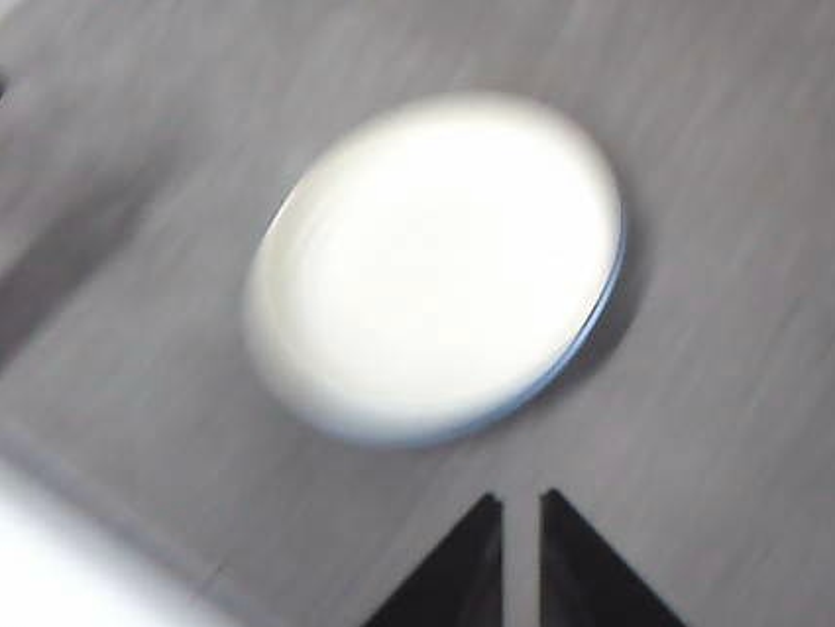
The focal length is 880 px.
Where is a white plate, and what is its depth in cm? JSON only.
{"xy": [433, 264], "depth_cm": 51.4}
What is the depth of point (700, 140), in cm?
53.3
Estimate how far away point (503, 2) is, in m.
0.647
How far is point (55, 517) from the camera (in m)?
0.486
